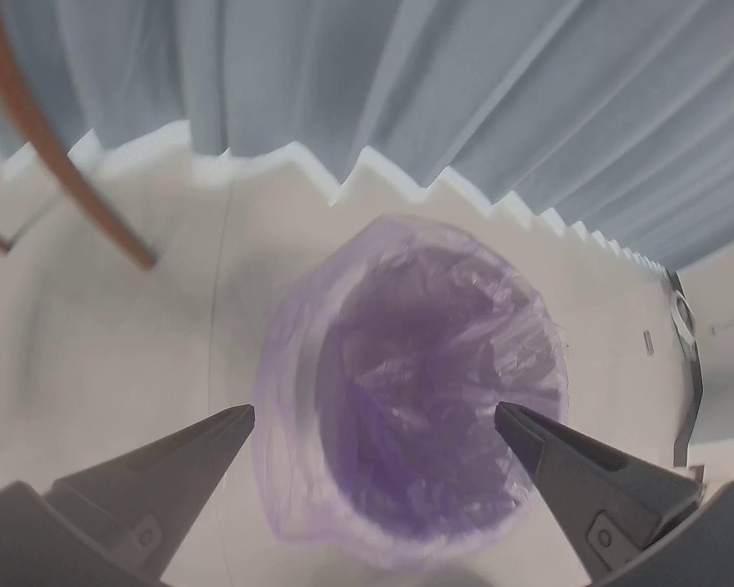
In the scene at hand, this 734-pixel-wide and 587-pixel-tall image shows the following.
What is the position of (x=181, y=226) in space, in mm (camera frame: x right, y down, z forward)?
(-301, -105, 356)

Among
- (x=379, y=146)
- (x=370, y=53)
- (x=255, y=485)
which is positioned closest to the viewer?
(x=370, y=53)

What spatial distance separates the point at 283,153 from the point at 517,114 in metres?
0.478

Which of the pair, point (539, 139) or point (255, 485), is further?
point (539, 139)

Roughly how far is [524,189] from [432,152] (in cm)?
35.6

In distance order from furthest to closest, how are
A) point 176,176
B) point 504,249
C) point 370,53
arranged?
point 504,249
point 176,176
point 370,53

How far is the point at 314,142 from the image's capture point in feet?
1.396

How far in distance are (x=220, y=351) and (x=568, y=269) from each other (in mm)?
922

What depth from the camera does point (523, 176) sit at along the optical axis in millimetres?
493

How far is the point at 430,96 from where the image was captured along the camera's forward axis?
14.51 inches

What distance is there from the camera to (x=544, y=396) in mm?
190

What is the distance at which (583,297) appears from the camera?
67.3 cm

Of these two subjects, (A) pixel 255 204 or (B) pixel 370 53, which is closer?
(B) pixel 370 53

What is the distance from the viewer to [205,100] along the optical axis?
27.4 centimetres

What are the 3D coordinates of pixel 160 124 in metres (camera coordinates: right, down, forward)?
(-0.384, -0.307, 0.341)

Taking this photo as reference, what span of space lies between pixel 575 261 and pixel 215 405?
1.030 m

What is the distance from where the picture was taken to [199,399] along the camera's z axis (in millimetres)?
297

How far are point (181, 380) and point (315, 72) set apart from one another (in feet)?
1.608

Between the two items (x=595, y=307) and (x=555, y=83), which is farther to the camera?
(x=595, y=307)

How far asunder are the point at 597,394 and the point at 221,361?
922 millimetres

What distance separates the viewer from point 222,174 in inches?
16.08

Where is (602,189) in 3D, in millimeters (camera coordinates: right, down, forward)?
(701, -302, 562)

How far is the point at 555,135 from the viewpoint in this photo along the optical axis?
387 millimetres
